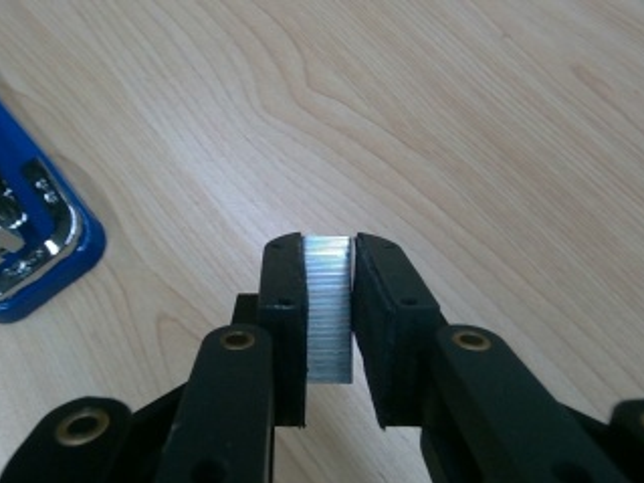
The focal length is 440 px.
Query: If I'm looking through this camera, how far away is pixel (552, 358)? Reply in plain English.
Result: Measured from the camera, pixel (552, 358) is 167 mm away.
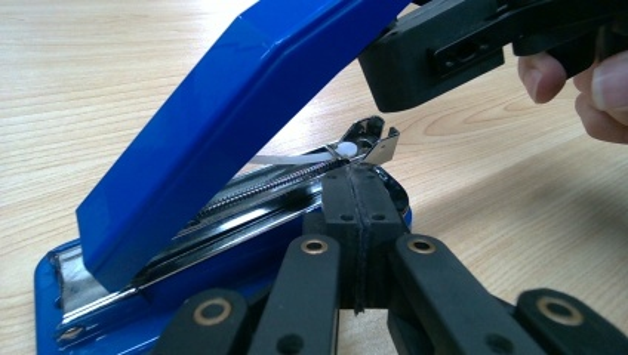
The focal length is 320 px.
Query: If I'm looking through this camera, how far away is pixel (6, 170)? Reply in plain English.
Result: Measured from the camera, pixel (6, 170) is 145 mm away.
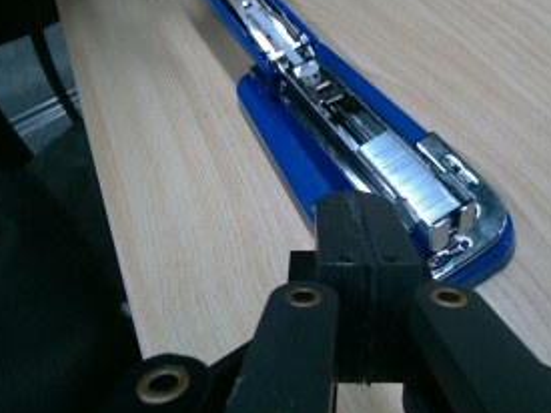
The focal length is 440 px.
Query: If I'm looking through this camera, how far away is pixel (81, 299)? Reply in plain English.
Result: Measured from the camera, pixel (81, 299) is 191 mm away.
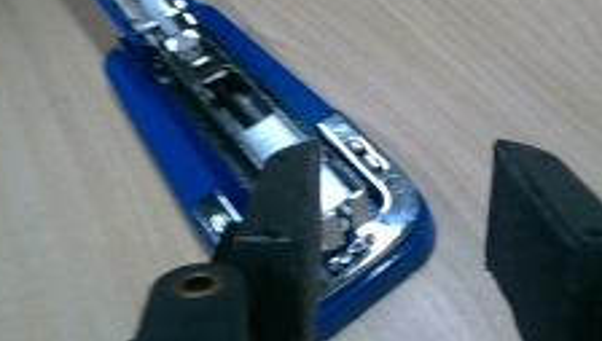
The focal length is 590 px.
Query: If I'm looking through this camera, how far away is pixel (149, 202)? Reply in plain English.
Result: Measured from the camera, pixel (149, 202) is 194 mm away.
